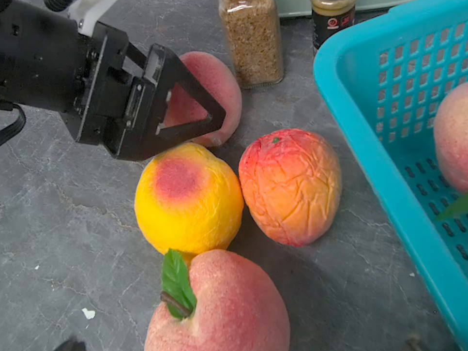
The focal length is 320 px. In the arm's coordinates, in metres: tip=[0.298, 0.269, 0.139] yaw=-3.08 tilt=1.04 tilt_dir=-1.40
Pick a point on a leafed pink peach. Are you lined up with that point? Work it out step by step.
Leafed pink peach: at (216, 339)
Spot straight below the gripper: (274, 335)
Error right in the picture ≈ -0.026 m
Error up in the picture ≈ -0.002 m
Picture right, in the arm's axes = (cos(yaw), sin(yaw)) = (cos(-3.08), sin(-3.08)) = (-0.998, -0.062)
Picture up, in the arm's axes = (-sin(yaw), cos(yaw)) = (0.062, -0.998)
Move = error right × picture right + error up × picture up = -0.026 × (-0.998, -0.062) + (-0.002) × (0.062, -0.998) = (0.026, 0.004) m
Target = tip + move = (0.298, 0.269) + (0.026, 0.004) = (0.324, 0.273) m
Distance to move = √(0.026² + 0.004²) = 0.026 m
Lined up (within 0.02 m)? 0.026 ≥ 0.02, so no
